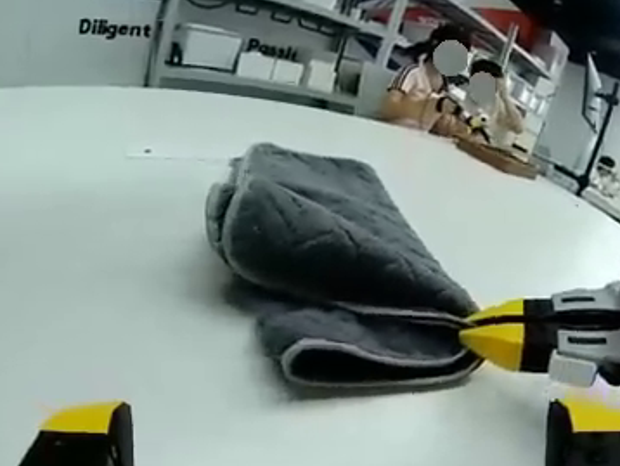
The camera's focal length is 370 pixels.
> Give me the depth of point (336, 290). I need it in inches.
9.4
> I'd like the distance from the camera to point (471, 156). I need it in inches.
51.8
> Checking: how far is point (89, 371) from my camera right now? I need it in inches.
6.2
